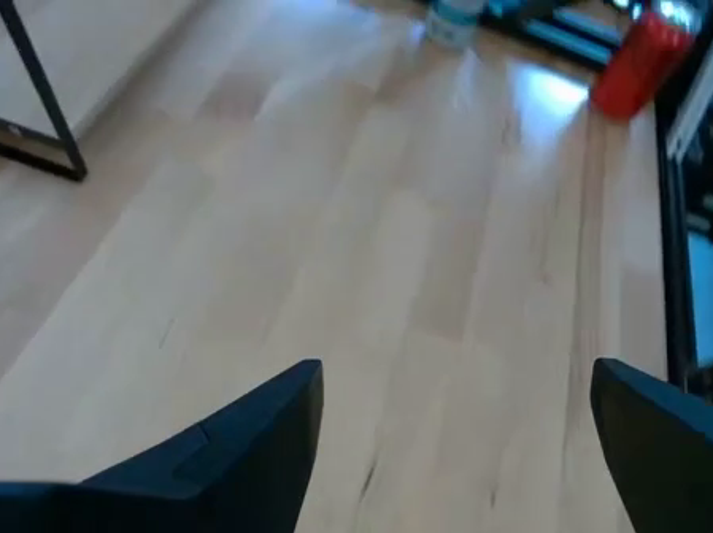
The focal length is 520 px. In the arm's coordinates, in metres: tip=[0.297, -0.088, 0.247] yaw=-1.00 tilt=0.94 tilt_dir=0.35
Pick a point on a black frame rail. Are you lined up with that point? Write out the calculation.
Black frame rail: at (45, 151)
Where the gripper would land, going straight down: (307, 529)
Offset right in the picture ≈ -0.221 m
Offset up in the picture ≈ 0.245 m
Picture right, in the arm's axes = (cos(yaw), sin(yaw)) = (cos(-1.00), sin(-1.00)) = (0.540, -0.841)
Picture up, in the arm's axes = (-sin(yaw), cos(yaw)) = (0.841, 0.540)
Move = offset right × picture right + offset up × picture up = -0.221 × (0.540, -0.841) + 0.245 × (0.841, 0.540) = (0.087, 0.318) m
Goal = tip + move = (0.297, -0.088) + (0.087, 0.318) = (0.384, 0.230) m
Length of the move = √(0.087² + 0.318²) = 0.330 m
Lined up (within 0.02 m)? 0.330 ≥ 0.02, so no
